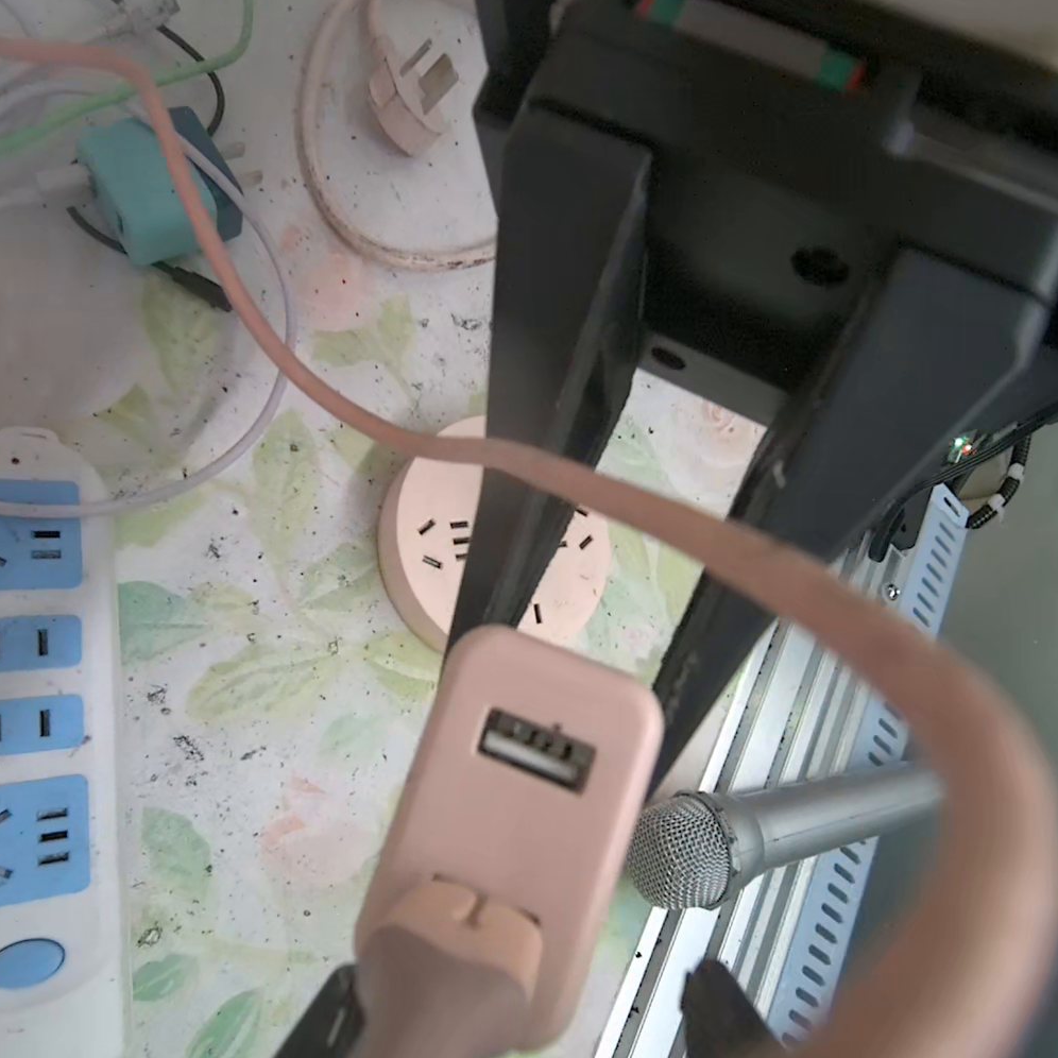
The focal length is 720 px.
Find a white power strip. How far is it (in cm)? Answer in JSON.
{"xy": [22, 901], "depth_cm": 21.9}
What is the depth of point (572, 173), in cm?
9.3
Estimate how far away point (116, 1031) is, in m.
0.225
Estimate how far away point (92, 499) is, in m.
0.242
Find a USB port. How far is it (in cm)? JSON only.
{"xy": [540, 750], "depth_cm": 8.0}
